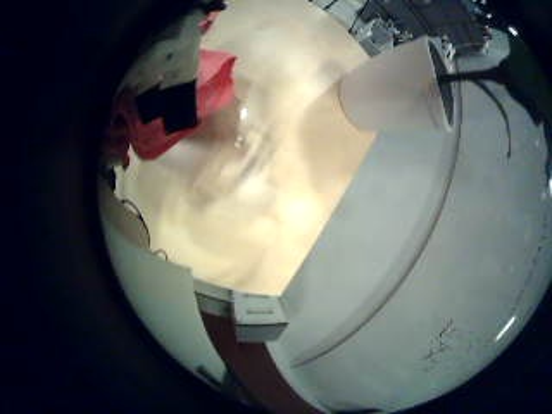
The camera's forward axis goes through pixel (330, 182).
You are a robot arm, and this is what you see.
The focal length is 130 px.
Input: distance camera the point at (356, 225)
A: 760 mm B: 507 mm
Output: A
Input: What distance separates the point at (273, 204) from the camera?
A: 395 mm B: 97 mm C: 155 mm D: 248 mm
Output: D
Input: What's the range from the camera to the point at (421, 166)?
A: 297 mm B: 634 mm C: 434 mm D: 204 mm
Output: B
